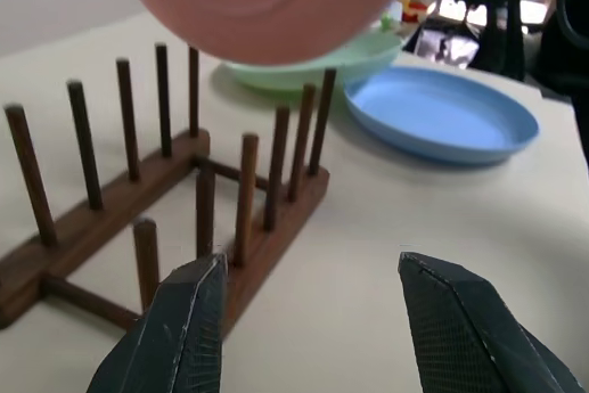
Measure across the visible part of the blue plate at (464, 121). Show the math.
Physical size ≈ 18.9 cm
Opposite edges: (345, 92), (533, 139)
Size in pixels = √((533 − 345)² + (139 − 92)²) = 194 px
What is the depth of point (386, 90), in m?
0.517
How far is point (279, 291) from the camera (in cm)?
26.3
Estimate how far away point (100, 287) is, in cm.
24.5
